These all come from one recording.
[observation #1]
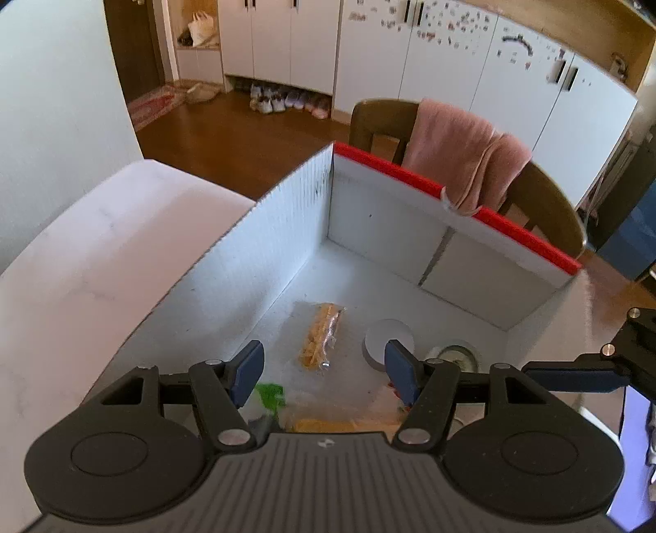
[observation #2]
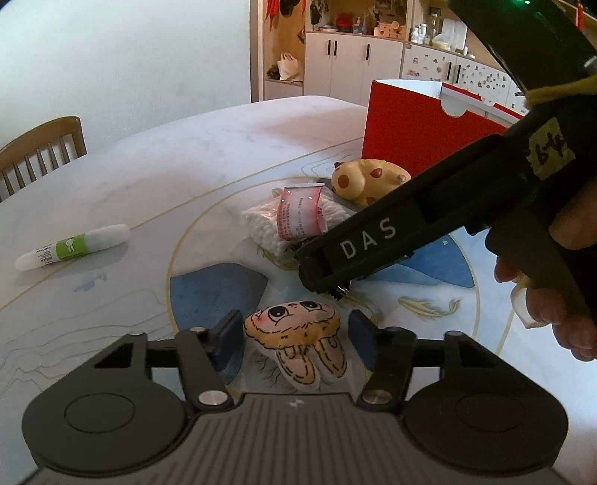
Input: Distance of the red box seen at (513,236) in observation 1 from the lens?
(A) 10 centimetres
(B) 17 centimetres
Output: B
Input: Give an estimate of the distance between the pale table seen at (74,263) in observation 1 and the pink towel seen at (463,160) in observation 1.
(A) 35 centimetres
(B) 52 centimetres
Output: B
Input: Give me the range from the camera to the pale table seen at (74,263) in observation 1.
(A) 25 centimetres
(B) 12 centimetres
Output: A
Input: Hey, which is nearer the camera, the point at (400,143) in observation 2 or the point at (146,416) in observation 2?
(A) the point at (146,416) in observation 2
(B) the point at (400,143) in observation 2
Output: A
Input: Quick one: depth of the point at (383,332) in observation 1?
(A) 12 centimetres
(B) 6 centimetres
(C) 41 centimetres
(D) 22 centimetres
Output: D
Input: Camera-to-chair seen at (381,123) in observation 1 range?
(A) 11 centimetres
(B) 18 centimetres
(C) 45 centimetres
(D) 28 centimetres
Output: C
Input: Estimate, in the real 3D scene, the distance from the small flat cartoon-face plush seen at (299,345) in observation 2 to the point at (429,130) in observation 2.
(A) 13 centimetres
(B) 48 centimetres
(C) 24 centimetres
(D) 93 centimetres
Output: C
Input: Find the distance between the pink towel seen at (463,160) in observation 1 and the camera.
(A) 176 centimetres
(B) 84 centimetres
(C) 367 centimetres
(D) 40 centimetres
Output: D
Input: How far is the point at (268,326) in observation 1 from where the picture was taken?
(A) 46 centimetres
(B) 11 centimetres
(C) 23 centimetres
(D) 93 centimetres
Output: C
